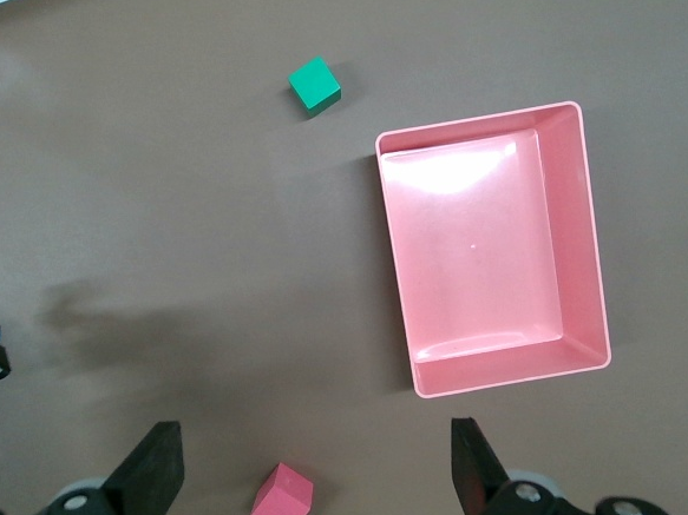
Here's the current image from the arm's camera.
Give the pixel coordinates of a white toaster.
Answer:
I don't see the white toaster anywhere in the frame.
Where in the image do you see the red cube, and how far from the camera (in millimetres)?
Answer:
x=282, y=496, 604 mm
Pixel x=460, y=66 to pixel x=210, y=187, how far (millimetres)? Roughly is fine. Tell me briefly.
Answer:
About 375 mm apart.
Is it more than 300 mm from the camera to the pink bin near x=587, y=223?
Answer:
Yes
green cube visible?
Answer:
Yes
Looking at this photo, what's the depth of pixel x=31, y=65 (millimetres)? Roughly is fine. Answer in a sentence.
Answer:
I'd say 610 mm.
